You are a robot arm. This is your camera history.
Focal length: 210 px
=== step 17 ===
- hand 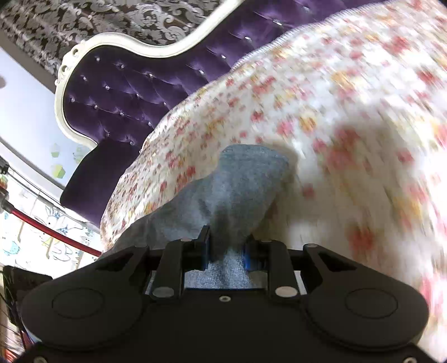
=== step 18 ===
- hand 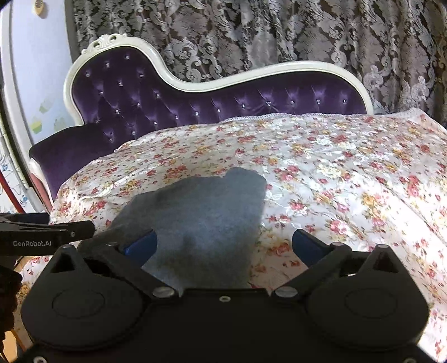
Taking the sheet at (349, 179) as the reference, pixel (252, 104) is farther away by 16.0 in.
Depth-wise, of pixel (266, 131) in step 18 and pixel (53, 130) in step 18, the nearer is pixel (266, 131) in step 18.
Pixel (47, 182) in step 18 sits 22.1 in from the camera.
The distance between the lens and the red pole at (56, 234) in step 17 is 28.7 in.
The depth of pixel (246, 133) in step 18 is 23.7 in.
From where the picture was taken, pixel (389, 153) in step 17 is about 5.4 in away.
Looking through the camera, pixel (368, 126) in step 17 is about 6.4 in away.
